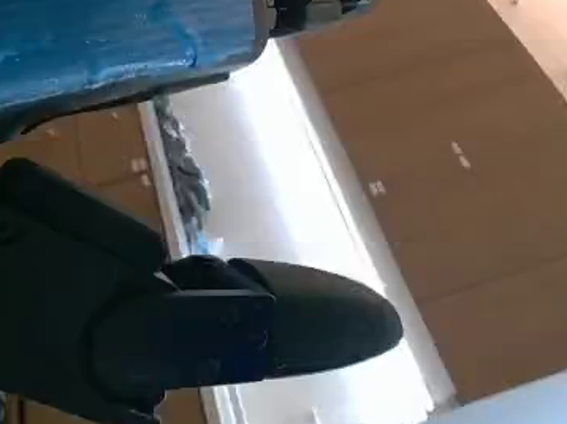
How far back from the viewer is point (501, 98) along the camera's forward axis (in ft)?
6.975

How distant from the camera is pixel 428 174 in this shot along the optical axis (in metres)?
2.021

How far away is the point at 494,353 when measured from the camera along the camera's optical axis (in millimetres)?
1715

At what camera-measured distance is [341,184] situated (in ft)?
6.809

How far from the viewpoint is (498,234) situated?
1887mm

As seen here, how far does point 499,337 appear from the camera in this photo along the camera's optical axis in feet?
5.696

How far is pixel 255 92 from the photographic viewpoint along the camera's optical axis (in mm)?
2347

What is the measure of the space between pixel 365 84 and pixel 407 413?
3.686 feet

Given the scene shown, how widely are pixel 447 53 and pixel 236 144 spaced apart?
0.835 m

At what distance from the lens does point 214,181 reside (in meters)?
2.169

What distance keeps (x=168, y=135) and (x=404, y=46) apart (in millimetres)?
928

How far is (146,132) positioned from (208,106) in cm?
26.8

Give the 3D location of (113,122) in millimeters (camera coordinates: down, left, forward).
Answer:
(-328, 622, 2250)

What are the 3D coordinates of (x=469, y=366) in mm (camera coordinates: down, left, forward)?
(420, -507, 1711)

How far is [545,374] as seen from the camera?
1.666 m

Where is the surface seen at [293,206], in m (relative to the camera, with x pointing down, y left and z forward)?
(-0.020, -0.034, 2.093)

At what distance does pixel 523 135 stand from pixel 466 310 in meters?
0.650

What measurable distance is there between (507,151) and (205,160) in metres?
1.027
